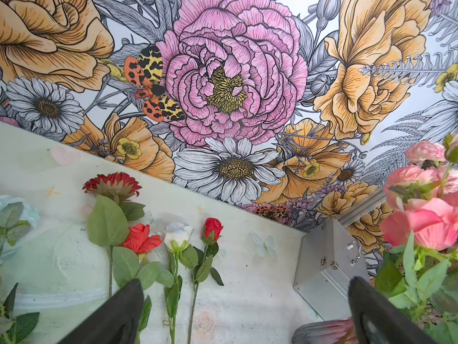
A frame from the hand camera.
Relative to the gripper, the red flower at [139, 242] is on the left.
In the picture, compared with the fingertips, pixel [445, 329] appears lower.
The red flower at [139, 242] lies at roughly 15.9in from the camera.
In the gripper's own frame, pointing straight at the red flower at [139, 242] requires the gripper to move down.
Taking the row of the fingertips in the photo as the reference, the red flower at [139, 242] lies above it.
